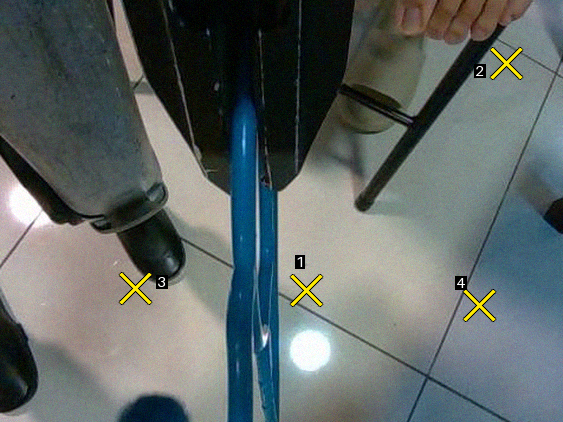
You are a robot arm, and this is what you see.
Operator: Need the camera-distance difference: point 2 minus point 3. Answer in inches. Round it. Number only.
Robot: 9
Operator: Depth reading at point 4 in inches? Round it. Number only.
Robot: 28
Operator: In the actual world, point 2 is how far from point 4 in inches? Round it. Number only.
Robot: 18
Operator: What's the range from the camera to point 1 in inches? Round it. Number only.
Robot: 27
